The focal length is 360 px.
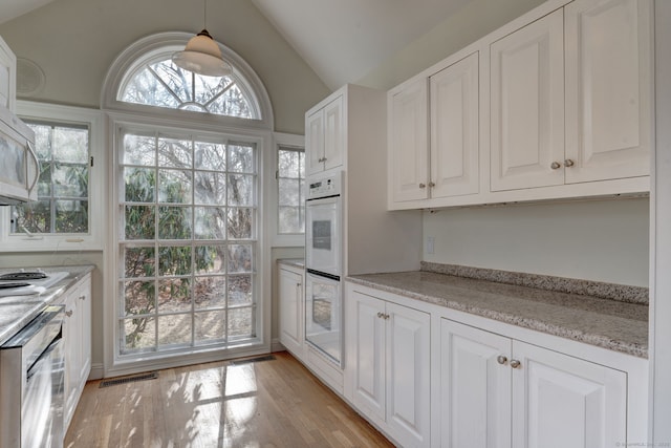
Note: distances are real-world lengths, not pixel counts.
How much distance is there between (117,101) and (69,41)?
1.69 ft

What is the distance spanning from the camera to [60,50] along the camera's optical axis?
109 inches

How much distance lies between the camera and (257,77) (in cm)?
342

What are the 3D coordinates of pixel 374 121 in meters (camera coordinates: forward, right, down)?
(2.45, 0.27, -0.70)

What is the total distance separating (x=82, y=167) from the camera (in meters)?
2.87

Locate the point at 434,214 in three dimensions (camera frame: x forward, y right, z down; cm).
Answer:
(252, 69, -7)

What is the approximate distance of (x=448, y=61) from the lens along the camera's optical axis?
6.45ft

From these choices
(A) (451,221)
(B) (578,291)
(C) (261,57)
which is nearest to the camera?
(B) (578,291)

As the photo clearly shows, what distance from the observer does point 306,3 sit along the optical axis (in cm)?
298

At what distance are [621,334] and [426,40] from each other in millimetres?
2254

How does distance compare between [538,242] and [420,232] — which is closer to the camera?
[538,242]

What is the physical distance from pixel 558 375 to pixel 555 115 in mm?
980

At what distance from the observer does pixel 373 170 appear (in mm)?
2438

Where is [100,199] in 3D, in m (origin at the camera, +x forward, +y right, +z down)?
(2.88, -1.89, -0.19)

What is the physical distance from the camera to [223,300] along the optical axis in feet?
11.1

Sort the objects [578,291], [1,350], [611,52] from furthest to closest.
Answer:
1. [578,291]
2. [611,52]
3. [1,350]

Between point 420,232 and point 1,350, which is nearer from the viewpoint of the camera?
point 1,350

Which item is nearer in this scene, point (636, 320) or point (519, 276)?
point (636, 320)

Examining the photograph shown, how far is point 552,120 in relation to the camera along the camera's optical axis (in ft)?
4.78

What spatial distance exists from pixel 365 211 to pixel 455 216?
1.94ft

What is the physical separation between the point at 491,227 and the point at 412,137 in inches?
28.2

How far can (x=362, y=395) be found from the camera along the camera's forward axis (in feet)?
7.16

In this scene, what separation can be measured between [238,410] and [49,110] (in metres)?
2.62
